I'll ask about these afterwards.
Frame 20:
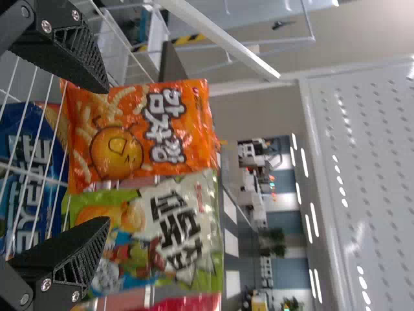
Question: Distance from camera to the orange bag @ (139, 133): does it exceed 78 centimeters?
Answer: No

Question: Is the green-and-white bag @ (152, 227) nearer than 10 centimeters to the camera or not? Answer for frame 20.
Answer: No

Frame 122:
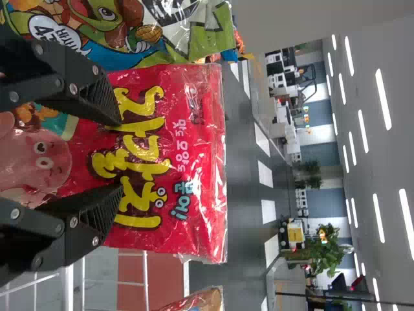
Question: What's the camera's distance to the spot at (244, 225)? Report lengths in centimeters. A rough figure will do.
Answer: 446

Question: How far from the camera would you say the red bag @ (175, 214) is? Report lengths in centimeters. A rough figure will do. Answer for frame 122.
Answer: 16

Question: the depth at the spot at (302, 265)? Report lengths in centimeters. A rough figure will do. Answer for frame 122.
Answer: 655

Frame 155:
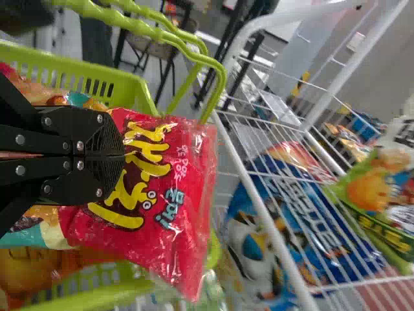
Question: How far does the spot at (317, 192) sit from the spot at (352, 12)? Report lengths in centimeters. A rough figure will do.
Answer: 199

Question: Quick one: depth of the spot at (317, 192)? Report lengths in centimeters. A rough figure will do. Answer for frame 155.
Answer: 44

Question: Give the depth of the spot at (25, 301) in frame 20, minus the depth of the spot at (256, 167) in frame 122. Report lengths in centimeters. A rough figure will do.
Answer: -558

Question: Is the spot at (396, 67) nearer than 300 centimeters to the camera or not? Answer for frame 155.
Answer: Yes

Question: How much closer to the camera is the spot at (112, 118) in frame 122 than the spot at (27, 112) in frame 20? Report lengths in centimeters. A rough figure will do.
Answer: 21

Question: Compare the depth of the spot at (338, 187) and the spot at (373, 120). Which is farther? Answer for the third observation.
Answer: spot at (373, 120)

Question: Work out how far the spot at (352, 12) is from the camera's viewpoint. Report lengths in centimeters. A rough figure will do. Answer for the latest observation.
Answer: 185

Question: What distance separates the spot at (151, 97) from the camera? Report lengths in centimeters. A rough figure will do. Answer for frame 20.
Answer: 38

